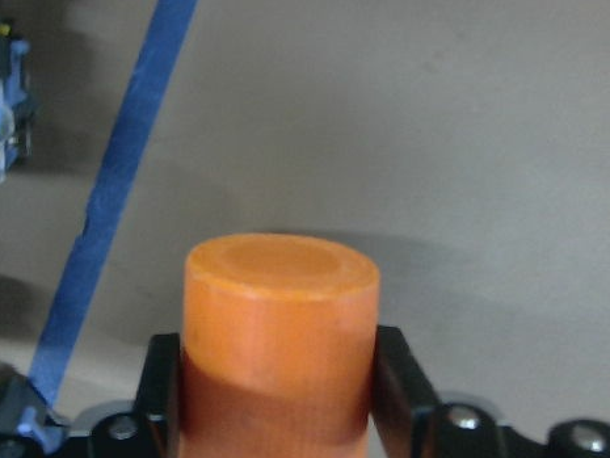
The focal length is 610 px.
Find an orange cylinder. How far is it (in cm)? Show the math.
Position in the image: (281, 309)
Edge pixels: (184, 345), (373, 352)
Span in the image = sqrt((373 - 184)^2 + (352 - 345)^2) = 189 px
Physical span ≈ 4.1 cm
Depth = focal length * physical span / span in the image = 610 * 4.1 / 189 = 13.2 cm
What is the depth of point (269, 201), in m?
0.178
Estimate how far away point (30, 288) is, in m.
0.175
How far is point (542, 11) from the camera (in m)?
0.178
